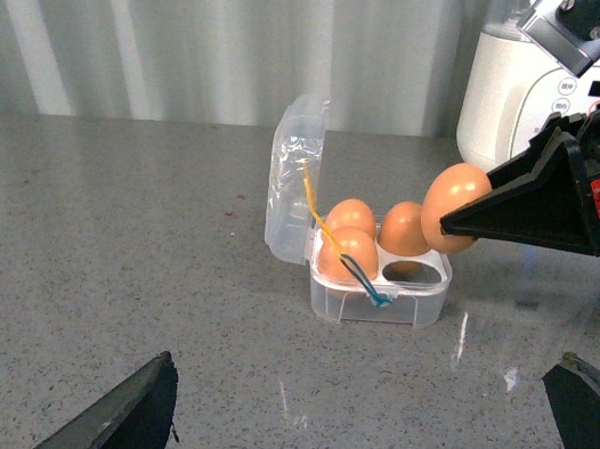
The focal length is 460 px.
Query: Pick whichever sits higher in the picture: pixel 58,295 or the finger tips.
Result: Pixel 58,295.
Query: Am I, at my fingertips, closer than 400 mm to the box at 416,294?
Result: Yes.
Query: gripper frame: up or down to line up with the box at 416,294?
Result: Down.
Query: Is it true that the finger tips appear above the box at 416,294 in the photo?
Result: No.
